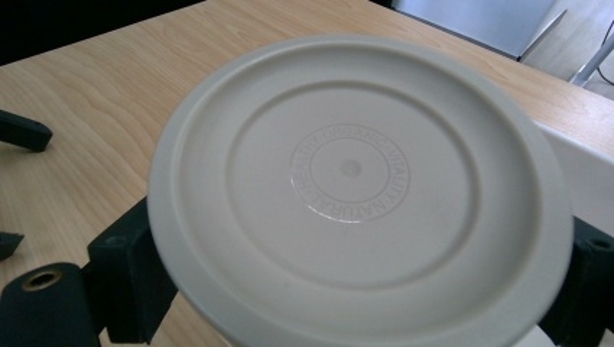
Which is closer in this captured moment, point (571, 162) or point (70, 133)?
point (571, 162)

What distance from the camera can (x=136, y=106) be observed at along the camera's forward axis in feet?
0.956

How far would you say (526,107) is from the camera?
0.317m

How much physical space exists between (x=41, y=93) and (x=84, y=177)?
13.0cm

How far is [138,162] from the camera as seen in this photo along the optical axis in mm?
248

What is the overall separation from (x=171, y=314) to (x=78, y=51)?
32.3 centimetres

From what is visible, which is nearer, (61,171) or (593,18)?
(61,171)

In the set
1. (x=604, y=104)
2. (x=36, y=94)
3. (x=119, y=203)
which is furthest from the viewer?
(x=604, y=104)

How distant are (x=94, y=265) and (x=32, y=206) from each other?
0.711ft

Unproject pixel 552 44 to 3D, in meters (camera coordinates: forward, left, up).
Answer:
(1.743, -1.373, 0.722)

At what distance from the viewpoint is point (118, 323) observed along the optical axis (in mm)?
67

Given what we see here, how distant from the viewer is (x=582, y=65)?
1607 millimetres

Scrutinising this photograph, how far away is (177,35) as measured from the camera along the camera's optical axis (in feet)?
1.232

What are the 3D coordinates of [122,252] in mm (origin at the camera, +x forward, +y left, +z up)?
(62, 36, -16)

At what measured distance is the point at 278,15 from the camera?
422 mm

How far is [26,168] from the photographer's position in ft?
0.790

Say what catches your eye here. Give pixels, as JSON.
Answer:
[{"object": "white plate", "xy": [358, 191]}]

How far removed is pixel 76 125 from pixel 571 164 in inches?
13.94
